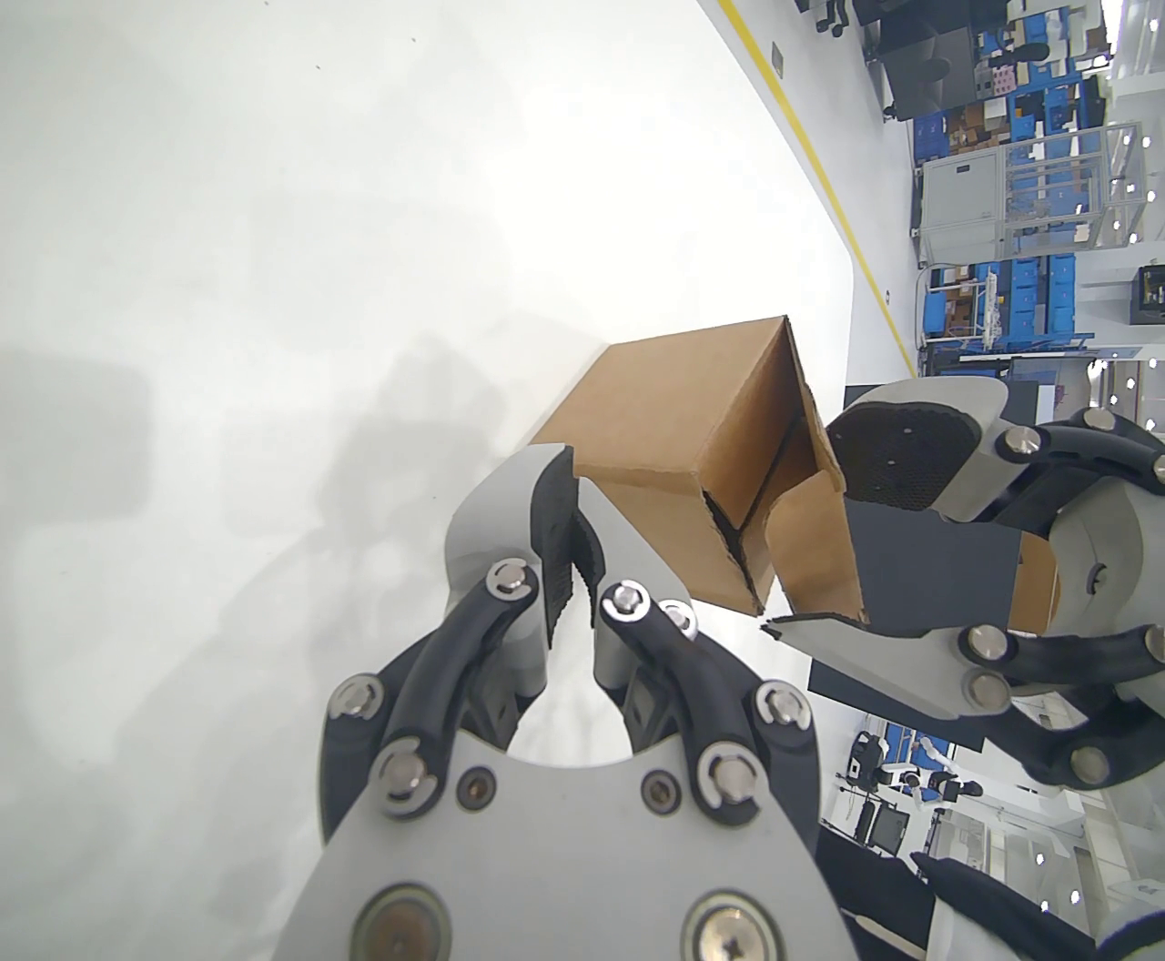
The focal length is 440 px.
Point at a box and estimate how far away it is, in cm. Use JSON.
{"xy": [702, 435], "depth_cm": 13.1}
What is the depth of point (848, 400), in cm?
98.8
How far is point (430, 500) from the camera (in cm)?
14.7
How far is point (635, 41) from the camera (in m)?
0.202
